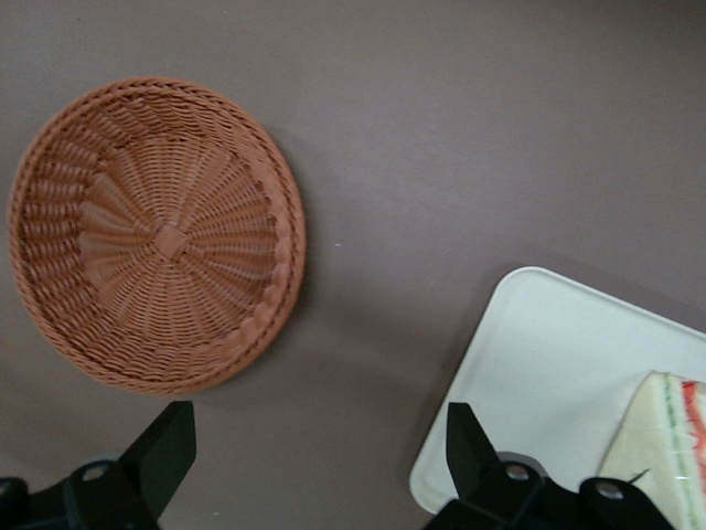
Estimate how far from the lens the tray located at [553, 363] is. I need it in mm.
Answer:
The depth is 406mm.
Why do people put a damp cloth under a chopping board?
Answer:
It stops the board from sliding around while they cut.
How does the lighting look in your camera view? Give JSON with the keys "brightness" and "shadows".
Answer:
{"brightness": "somewhat dim", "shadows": "soft"}
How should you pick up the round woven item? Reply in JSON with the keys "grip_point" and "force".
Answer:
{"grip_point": "the rim", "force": "gentle"}
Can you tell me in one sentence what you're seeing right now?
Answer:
I see a round brown wicker basket on a plain grey surface, with a white tray holding what looks like a sandwich wedge at the lower right and my black gripper fingers along the bottom edge.
Pick the farther one: the sandwich located at [661, 442] or pixel [72, 255].
Answer:
Pixel [72, 255] is deeper.
Tell me if the basket located at [154, 232] is beyond 1000mm from the camera. Yes or no?
Answer:
no
